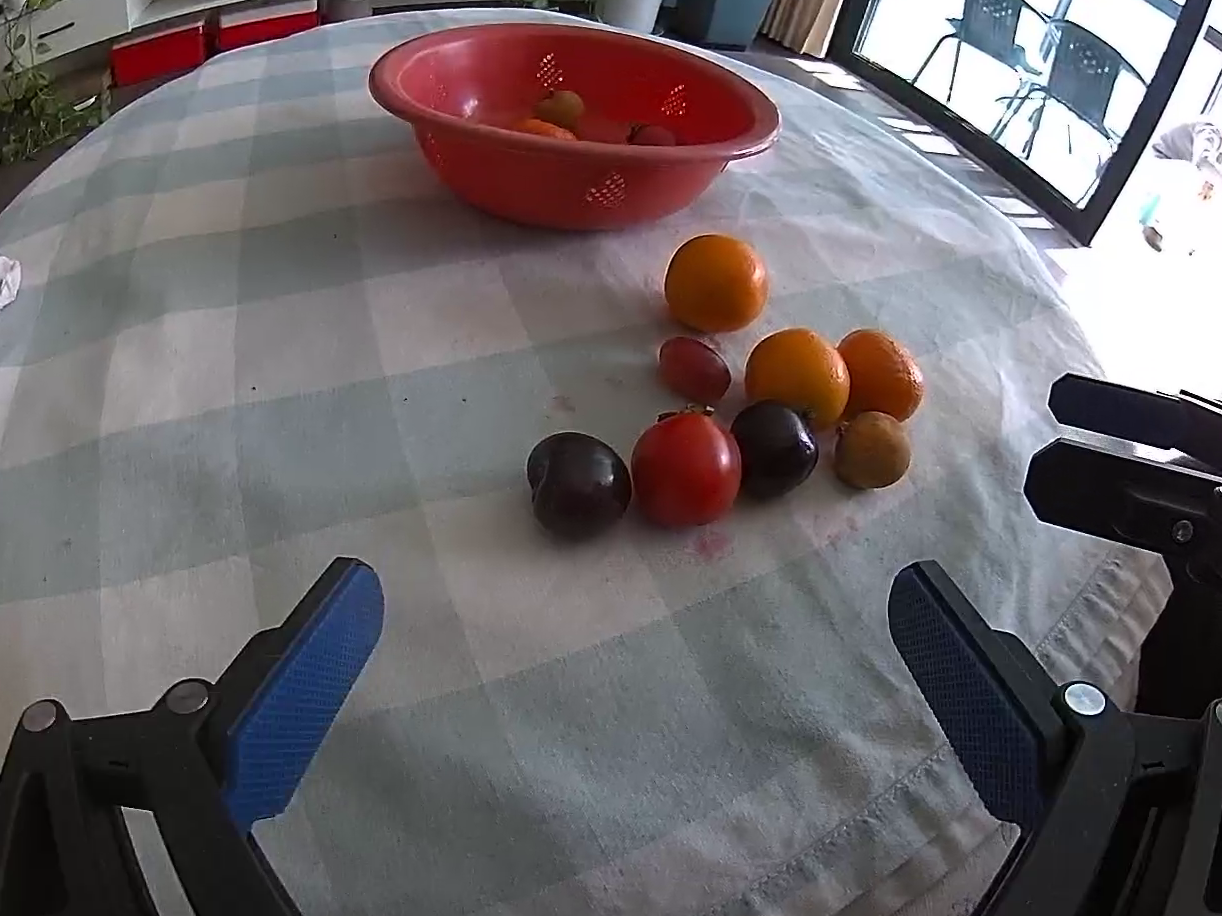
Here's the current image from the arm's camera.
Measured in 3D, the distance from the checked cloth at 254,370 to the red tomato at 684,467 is 6 in.
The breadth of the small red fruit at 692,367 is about 1 in.
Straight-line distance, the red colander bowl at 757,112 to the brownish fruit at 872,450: 7 in.
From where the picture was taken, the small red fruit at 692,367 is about 8 in away.
